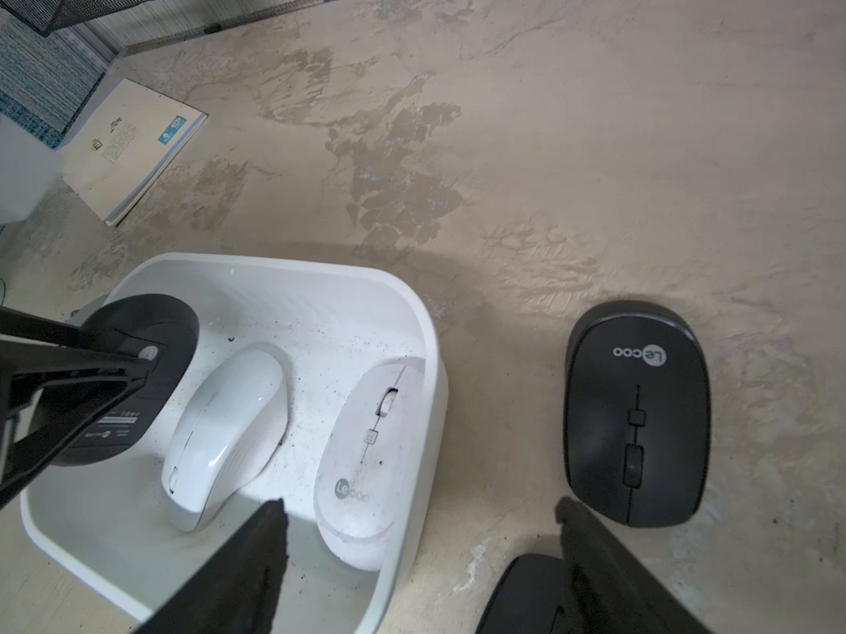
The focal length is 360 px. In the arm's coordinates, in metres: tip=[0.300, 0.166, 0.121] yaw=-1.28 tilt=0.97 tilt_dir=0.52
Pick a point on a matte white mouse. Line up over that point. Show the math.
Matte white mouse: pixel (374, 457)
Where the gripper would land: (488, 521)
Error right in the image ≈ -0.051 m
Error up in the image ≈ 0.027 m
Image right, in the arm's axes = (cos(yaw), sin(yaw)) = (cos(-1.28), sin(-1.28)) = (0.287, -0.958)
Image up, in the arm's axes = (-sin(yaw), cos(yaw)) = (0.958, 0.287)
Move = error right * image right + error up * image up = -0.051 * (0.287, -0.958) + 0.027 * (0.958, 0.287) = (0.011, 0.057) m
New position = tip + move = (0.300, 0.166) + (0.011, 0.057) = (0.311, 0.223) m
Distance to move = sqrt(0.011^2 + 0.057^2) = 0.058 m
Lined up already (within 0.02 m)? 0.058 >= 0.02, so no
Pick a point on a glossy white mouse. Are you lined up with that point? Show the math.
Glossy white mouse: pixel (230, 436)
Where the gripper would land: (488, 521)
Error right in the image ≈ -0.151 m
Error up in the image ≈ 0.042 m
Image right, in the arm's axes = (cos(yaw), sin(yaw)) = (cos(-1.28), sin(-1.28)) = (0.287, -0.958)
Image up, in the arm's axes = (-sin(yaw), cos(yaw)) = (0.958, 0.287)
Move = error right * image right + error up * image up = -0.151 * (0.287, -0.958) + 0.042 * (0.958, 0.287) = (-0.003, 0.157) m
New position = tip + move = (0.300, 0.166) + (-0.003, 0.157) = (0.297, 0.323) m
Distance to move = sqrt((-0.003)^2 + 0.157^2) = 0.157 m
Lined up (within 0.02 m)? 0.157 >= 0.02, so no
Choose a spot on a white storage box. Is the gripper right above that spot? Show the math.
White storage box: pixel (431, 346)
Where the gripper would land: (488, 521)
Error right in the image ≈ -0.010 m
Error up in the image ≈ 0.065 m
Image right, in the arm's axes = (cos(yaw), sin(yaw)) = (cos(-1.28), sin(-1.28)) = (0.287, -0.958)
Image up, in the arm's axes = (-sin(yaw), cos(yaw)) = (0.958, 0.287)
Move = error right * image right + error up * image up = -0.010 * (0.287, -0.958) + 0.065 * (0.958, 0.287) = (0.059, 0.028) m
New position = tip + move = (0.300, 0.166) + (0.059, 0.028) = (0.359, 0.194) m
Distance to move = sqrt(0.059^2 + 0.028^2) = 0.065 m
Lined up (within 0.02 m)? 0.065 >= 0.02, so no
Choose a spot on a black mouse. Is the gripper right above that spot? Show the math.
Black mouse: pixel (170, 333)
Where the gripper would land: (488, 521)
Error right in the image ≈ -0.159 m
Error up in the image ≈ 0.086 m
Image right, in the arm's axes = (cos(yaw), sin(yaw)) = (cos(-1.28), sin(-1.28)) = (0.287, -0.958)
Image up, in the arm's axes = (-sin(yaw), cos(yaw)) = (0.958, 0.287)
Move = error right * image right + error up * image up = -0.159 * (0.287, -0.958) + 0.086 * (0.958, 0.287) = (0.037, 0.177) m
New position = tip + move = (0.300, 0.166) + (0.037, 0.177) = (0.337, 0.343) m
Distance to move = sqrt(0.037^2 + 0.177^2) = 0.181 m
Lined up (within 0.02 m)? 0.181 >= 0.02, so no
